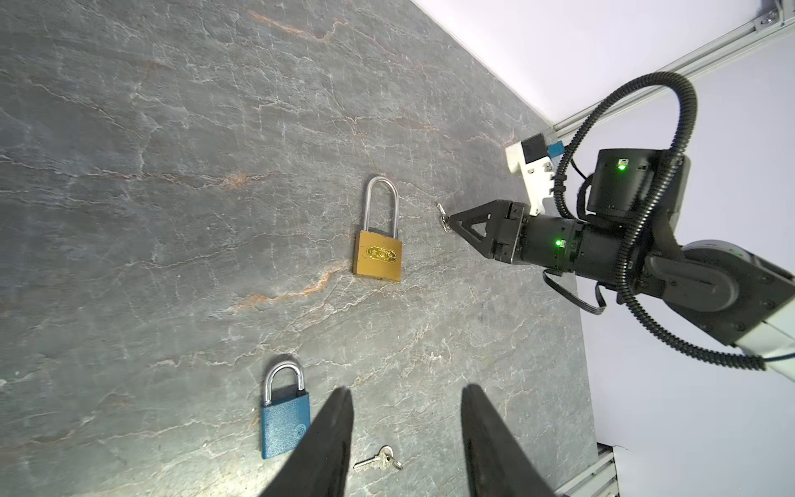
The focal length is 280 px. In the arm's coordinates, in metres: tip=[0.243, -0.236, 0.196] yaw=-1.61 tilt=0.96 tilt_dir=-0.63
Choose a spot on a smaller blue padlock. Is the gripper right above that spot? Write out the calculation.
Smaller blue padlock: at (285, 415)
Where the gripper would land: (261, 363)
Offset right in the picture ≈ 0.019 m
Offset up in the picture ≈ -0.036 m
Picture right, in the arm's axes = (cos(yaw), sin(yaw)) = (cos(-1.61), sin(-1.61)) = (-0.039, -0.999)
Picture up, in the arm's axes = (-sin(yaw), cos(yaw)) = (0.999, -0.039)
Move = offset right × picture right + offset up × picture up = 0.019 × (-0.039, -0.999) + (-0.036) × (0.999, -0.039) = (-0.037, -0.018) m
Goal = tip + move = (0.243, -0.236) + (-0.037, -0.018) = (0.206, -0.254) m
Length of the move = √((-0.037)² + (-0.018)²) = 0.041 m
Lined up (within 0.02 m)? 0.041 ≥ 0.02, so no
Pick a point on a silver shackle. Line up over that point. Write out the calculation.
Silver shackle: at (379, 178)
Where the gripper would land: (261, 363)
Offset right in the picture ≈ 0.106 m
Offset up in the picture ≈ 0.190 m
Picture right, in the arm's axes = (cos(yaw), sin(yaw)) = (cos(-1.61), sin(-1.61)) = (-0.039, -0.999)
Picture up, in the arm's axes = (-sin(yaw), cos(yaw)) = (0.999, -0.039)
Move = offset right × picture right + offset up × picture up = 0.106 × (-0.039, -0.999) + 0.190 × (0.999, -0.039) = (0.186, -0.113) m
Goal = tip + move = (0.243, -0.236) + (0.186, -0.113) = (0.429, -0.349) m
Length of the move = √(0.186² + (-0.113)²) = 0.218 m
Lined up to begin with (within 0.02 m)? 0.218 ≥ 0.02, so no
